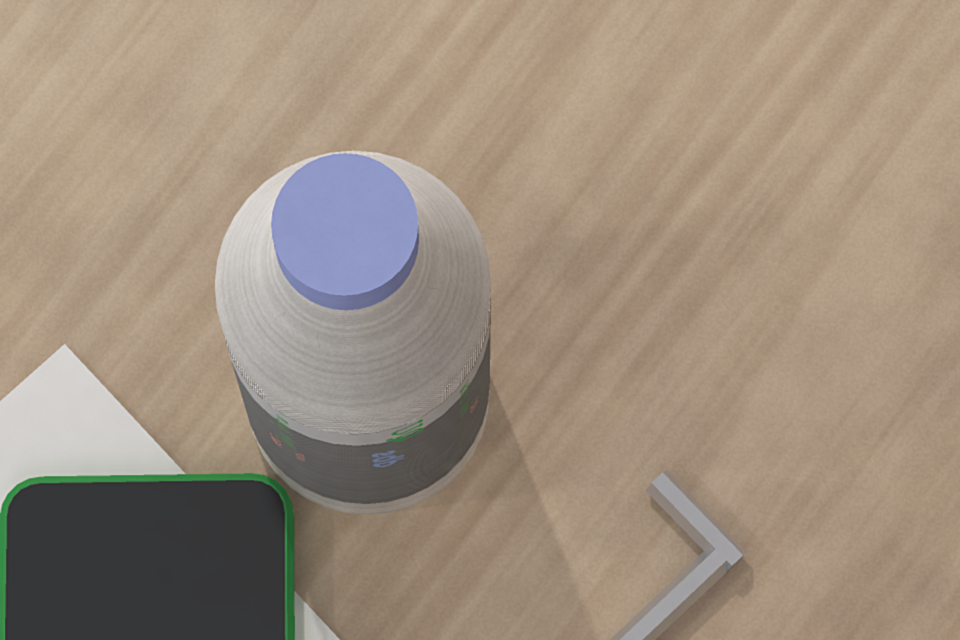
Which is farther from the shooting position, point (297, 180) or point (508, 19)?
point (508, 19)

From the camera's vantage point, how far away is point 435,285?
2.551ft

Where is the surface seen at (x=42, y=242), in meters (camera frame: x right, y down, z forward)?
(-0.109, -0.019, 0.921)

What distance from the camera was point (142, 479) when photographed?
898 millimetres

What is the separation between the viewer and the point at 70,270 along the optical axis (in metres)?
0.919

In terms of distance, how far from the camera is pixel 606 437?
0.910 metres

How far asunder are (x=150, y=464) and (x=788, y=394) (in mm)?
159

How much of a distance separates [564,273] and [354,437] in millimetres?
124

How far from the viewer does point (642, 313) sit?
917 millimetres

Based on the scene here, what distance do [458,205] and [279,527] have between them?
0.128 metres

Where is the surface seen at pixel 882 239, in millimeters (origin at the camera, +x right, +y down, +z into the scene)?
(101, -20, 921)

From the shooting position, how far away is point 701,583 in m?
0.895

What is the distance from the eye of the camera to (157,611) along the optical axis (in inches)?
35.04

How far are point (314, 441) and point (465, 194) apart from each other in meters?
0.121

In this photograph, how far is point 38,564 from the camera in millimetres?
893

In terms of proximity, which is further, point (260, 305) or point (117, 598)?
point (117, 598)

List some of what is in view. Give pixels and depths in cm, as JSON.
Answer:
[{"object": "bottle", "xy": [359, 329], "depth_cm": 77.0}]
